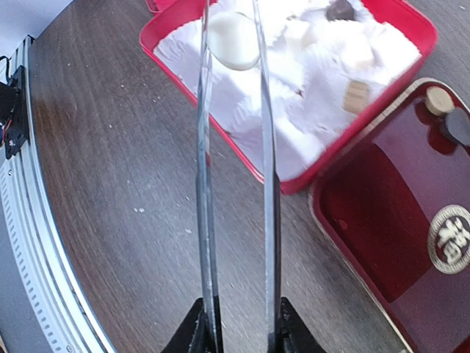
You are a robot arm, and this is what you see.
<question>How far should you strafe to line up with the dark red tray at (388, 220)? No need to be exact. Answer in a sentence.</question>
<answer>The side-to-side move that centers the gripper on the dark red tray is 11 cm right.</answer>
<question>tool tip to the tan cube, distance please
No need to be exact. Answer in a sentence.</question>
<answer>The tan cube sits 16 cm from the gripper's fingertips.</answer>
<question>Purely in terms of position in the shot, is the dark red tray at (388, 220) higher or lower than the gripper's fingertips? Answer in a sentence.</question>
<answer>The dark red tray at (388, 220) is higher in the shot.</answer>
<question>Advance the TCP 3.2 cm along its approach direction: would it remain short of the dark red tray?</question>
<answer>yes</answer>
